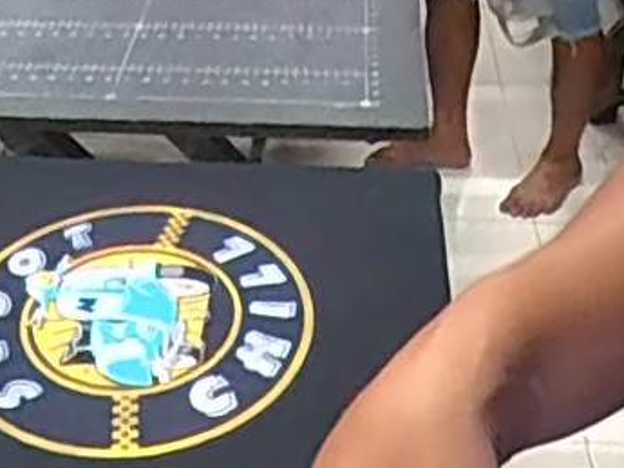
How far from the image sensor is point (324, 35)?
1176 mm

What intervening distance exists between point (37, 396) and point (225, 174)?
314mm

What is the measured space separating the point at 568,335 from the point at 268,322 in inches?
16.53

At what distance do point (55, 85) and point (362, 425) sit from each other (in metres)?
0.830

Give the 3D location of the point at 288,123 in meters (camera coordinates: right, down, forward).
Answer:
(-0.024, -0.109, 1.043)

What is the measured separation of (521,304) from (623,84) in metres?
2.474

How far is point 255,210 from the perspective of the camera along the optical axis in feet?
3.072

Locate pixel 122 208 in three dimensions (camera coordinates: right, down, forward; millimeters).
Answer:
(-164, -22, 902)

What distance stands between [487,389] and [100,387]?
437mm

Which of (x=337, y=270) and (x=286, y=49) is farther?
(x=286, y=49)

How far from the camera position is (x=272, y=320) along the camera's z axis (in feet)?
2.561

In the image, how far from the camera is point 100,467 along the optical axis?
2.183 feet

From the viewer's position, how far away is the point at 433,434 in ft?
1.080

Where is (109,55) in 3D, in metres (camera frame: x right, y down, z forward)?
(-0.226, -0.200, 1.157)

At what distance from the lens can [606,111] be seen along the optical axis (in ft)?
8.864

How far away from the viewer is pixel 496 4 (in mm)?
2299

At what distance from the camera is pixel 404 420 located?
33.3 cm

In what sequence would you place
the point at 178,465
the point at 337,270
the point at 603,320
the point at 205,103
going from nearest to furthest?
the point at 603,320 → the point at 178,465 → the point at 337,270 → the point at 205,103

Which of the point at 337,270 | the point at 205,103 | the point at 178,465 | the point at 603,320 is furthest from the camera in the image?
the point at 205,103

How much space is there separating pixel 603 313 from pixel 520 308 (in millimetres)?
43

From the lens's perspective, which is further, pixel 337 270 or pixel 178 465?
pixel 337 270

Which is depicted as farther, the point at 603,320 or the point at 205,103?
the point at 205,103

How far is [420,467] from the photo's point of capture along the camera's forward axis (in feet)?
1.059
